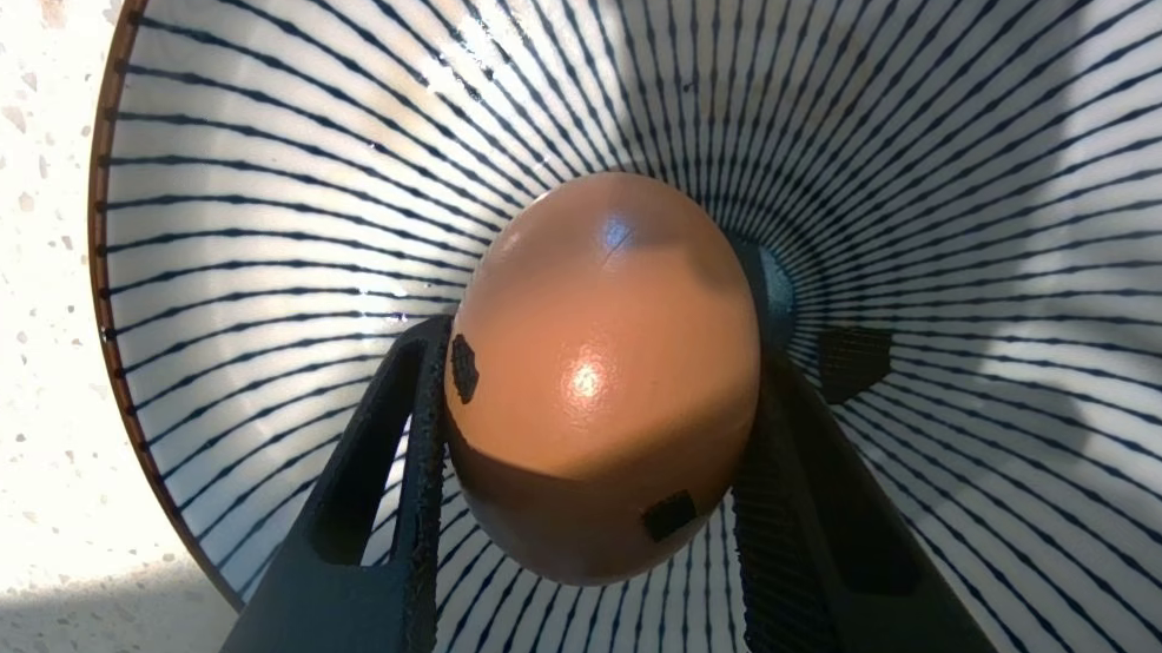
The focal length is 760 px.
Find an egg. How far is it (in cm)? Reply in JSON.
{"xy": [603, 334], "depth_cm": 8.5}
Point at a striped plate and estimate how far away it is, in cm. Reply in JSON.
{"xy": [970, 130], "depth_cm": 11.2}
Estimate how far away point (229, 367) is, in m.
0.126
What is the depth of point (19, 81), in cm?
12.6
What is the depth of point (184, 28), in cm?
9.7
